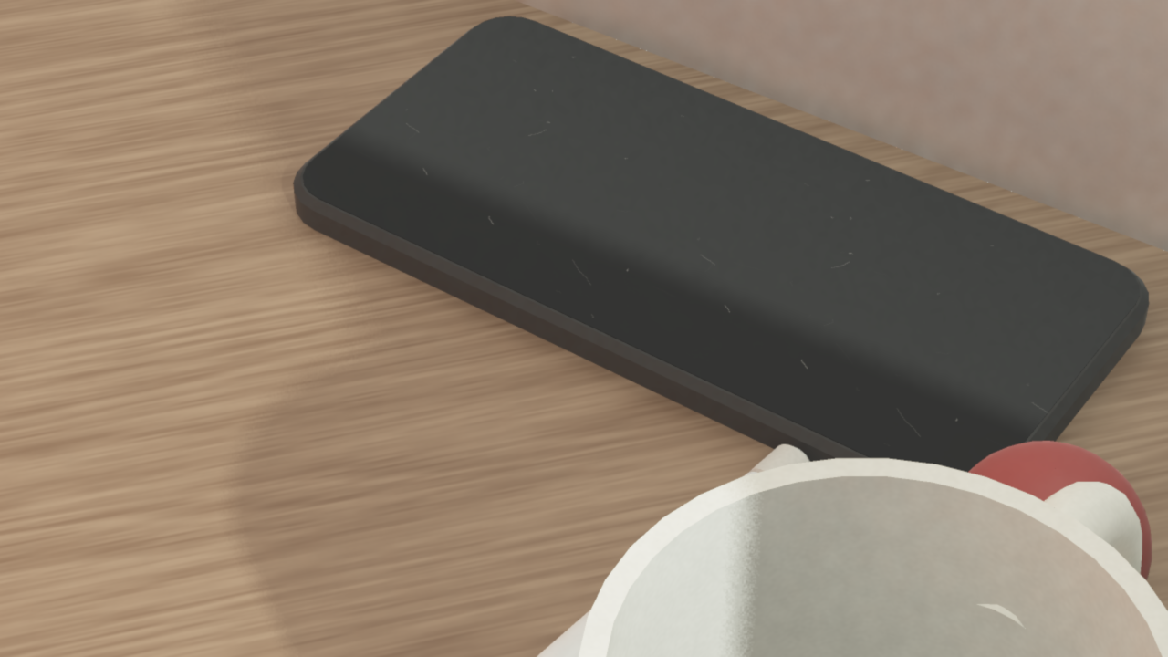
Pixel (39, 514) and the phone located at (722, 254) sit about 135 mm from each other.
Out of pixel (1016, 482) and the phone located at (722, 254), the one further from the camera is the phone located at (722, 254).
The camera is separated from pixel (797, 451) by 452 mm.
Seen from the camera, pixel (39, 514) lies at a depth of 452 mm.
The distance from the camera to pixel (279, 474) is 459 mm.
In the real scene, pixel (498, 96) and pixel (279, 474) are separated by 106 mm, point to point.
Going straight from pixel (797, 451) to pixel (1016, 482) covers 51 mm.
